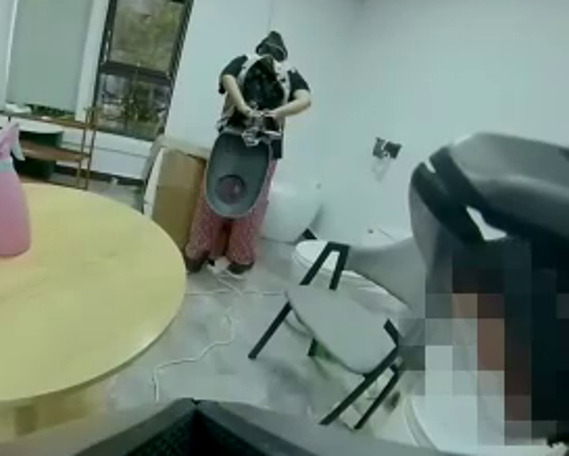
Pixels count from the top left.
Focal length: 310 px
the point at (178, 184) to the bottle @ (5, 203) straight line - 1.49m.
